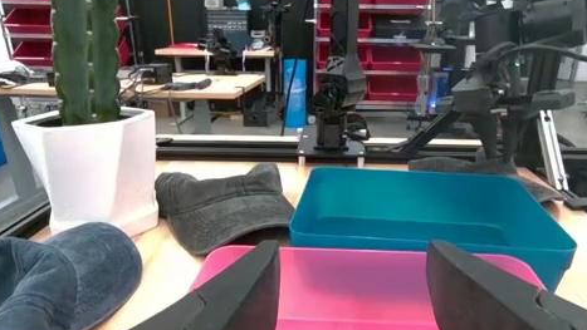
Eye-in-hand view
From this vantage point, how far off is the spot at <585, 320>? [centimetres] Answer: 5.9
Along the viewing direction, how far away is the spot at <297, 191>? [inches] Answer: 24.9
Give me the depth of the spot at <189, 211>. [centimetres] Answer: 50.1
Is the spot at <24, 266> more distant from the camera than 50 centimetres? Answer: No.
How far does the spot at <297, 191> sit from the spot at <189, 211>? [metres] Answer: 0.188
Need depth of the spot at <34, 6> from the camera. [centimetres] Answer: 373.8
